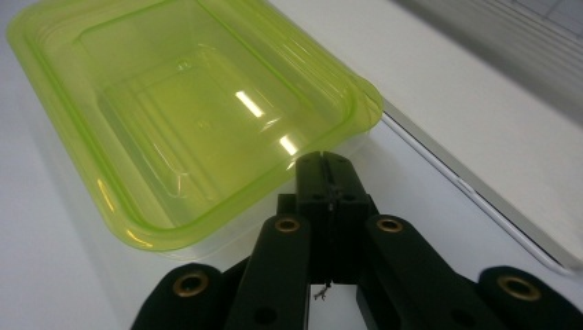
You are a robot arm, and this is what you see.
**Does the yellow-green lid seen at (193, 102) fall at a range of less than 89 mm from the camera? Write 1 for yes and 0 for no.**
0

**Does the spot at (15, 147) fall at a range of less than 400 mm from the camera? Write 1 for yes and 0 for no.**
1

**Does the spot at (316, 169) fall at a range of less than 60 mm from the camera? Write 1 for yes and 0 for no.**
0

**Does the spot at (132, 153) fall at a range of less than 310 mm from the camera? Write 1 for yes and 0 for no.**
1

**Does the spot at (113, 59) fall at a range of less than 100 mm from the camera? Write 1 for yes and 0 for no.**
0

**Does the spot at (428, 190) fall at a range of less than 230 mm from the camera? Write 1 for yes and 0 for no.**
1

